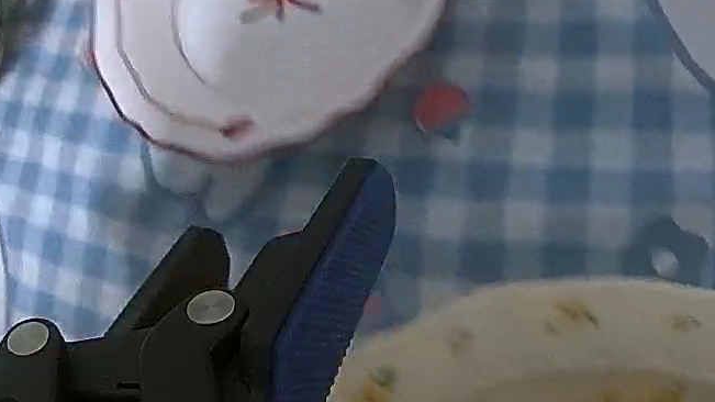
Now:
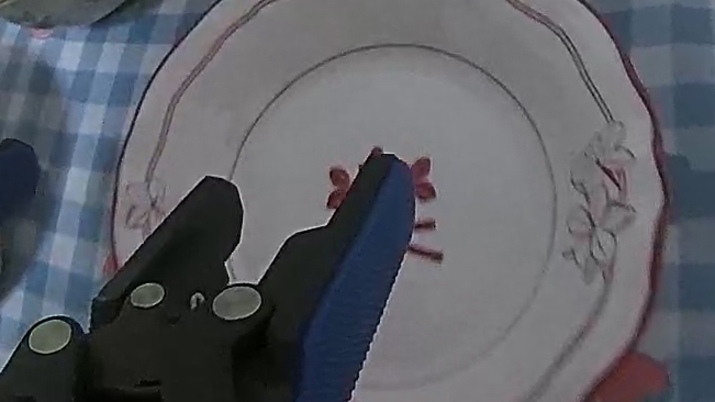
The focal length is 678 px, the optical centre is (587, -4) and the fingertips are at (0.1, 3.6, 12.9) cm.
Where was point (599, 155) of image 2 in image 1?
out of view
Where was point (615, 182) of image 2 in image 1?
out of view
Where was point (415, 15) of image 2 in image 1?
out of view
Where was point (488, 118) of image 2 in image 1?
out of view
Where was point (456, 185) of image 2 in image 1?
out of view
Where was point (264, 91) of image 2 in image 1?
out of view
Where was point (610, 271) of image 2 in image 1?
out of view
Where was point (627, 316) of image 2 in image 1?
[424, 20]
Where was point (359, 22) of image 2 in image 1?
out of view
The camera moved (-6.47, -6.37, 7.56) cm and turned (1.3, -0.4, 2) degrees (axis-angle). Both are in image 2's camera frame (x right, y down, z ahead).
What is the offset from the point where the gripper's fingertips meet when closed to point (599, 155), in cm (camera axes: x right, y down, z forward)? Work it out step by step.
Same point in image 1: out of view, so can't triangulate
Depth by eye ≈ 18.6 cm
Right of the camera = (x − centre x) × depth ÷ focal length = (599 − 587) × 18.6 ÷ 678 = 0.3 cm
Down from the camera = (y − centre y) × depth ÷ focal length = (155 − (-4)) × 18.6 ÷ 678 = 4.4 cm
Offset = (right, down, depth) − fingertips = (0.3, 4.4, 18.6) − (0.1, 3.6, 12.9) = (0.2, 0.8, 5.7) cm
If I closed now, would that point be between the fingertips? no
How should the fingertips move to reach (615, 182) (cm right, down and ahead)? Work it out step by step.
Same point in image 1: out of view, so can't triangulate
Depth by eye ≈ 17.9 cm
Right of the camera ≈ 0.8 cm
Down from the camera ≈ 5.1 cm
Offset = (right, down, depth) − fingertips = (0.8, 5.1, 17.9) − (0.1, 3.6, 12.9) = (0.7, 1.5, 5.0) cm
If I closed now, would that point be between the fingertips? no
